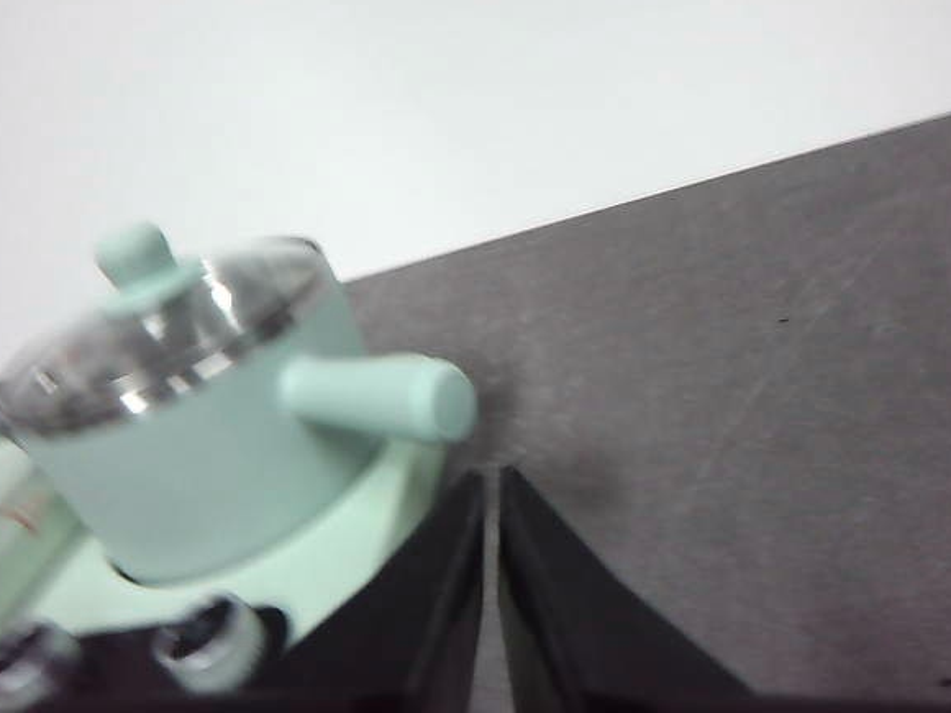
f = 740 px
[request] What's the along-axis gap between the gripper tips and the steamer located at (197, 435)?
A. 0.05 meters B. 0.09 meters C. 0.03 meters D. 0.16 meters
[reply] D.
[request] Determine whether the steamer located at (197, 435) is positioned to the right of the gripper in the frame.
A. No B. Yes
[reply] A.
